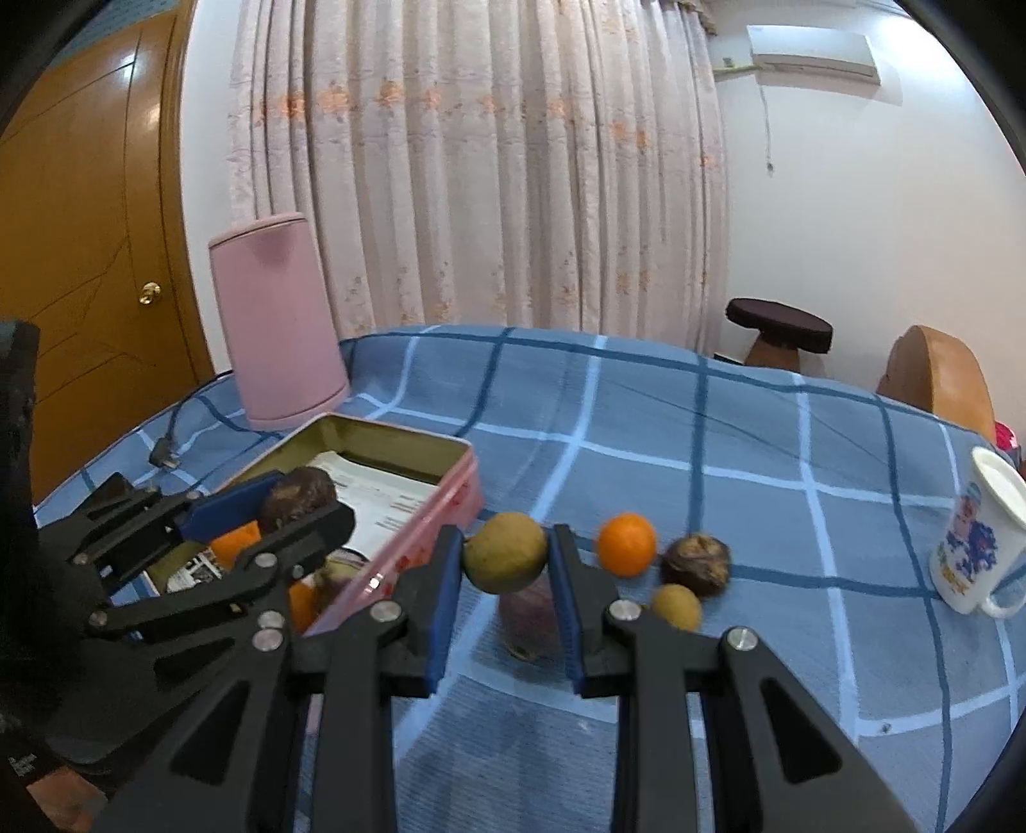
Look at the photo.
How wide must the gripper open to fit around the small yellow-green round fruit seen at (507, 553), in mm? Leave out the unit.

26

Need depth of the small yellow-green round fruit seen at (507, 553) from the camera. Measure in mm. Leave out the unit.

107

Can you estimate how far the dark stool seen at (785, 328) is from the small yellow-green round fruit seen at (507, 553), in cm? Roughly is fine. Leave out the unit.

201

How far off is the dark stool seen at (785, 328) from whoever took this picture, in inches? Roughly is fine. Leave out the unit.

58

